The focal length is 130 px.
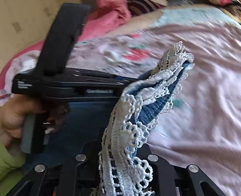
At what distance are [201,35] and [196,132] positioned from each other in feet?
1.354

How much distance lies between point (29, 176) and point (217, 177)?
0.180 m

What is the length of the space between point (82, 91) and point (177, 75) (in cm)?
9.8

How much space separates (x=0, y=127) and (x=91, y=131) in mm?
151

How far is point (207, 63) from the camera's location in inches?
9.88

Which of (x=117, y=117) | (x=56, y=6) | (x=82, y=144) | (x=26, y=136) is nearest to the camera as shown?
(x=117, y=117)

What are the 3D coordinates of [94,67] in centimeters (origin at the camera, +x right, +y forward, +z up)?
(-8.4, 42.7, 10.0)

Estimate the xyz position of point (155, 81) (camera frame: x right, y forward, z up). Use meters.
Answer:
(0.033, 0.123, 0.016)

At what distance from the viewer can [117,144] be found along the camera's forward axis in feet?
0.252

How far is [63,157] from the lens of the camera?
19.6 centimetres

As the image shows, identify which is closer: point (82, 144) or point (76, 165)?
point (76, 165)

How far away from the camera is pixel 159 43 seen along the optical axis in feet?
1.339

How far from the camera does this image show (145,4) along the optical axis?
4.072 ft

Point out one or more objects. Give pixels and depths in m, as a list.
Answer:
- pink bedspread [224,92]: 0.174 m

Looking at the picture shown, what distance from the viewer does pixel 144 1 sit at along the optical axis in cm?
124.5

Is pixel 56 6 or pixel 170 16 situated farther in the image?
pixel 56 6

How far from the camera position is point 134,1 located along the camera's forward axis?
4.174 feet

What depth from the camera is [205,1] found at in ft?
3.921
